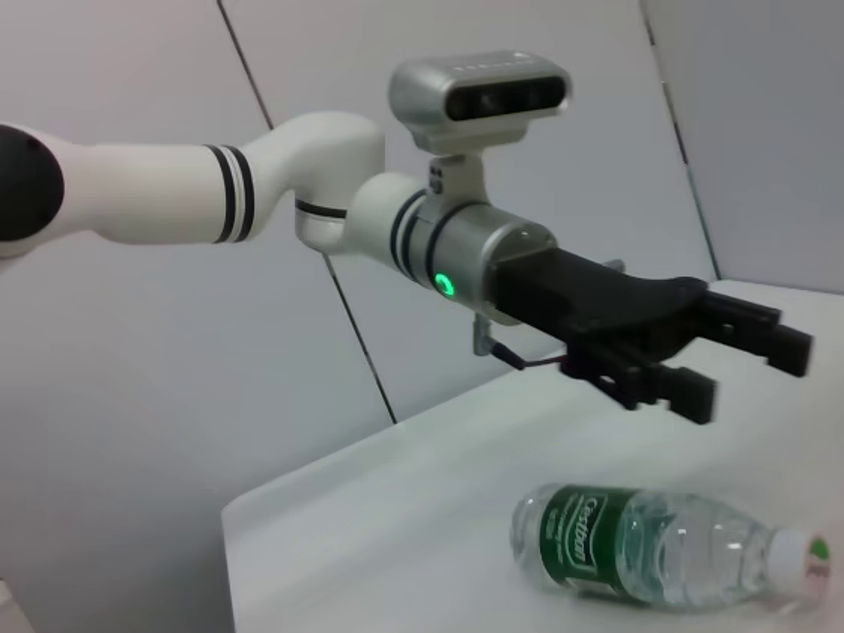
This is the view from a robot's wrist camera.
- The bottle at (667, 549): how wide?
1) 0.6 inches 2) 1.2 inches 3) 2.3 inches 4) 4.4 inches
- 3
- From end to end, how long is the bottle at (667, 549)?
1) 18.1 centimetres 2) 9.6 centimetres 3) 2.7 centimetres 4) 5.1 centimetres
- 1
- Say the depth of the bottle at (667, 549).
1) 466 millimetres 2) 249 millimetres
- 1
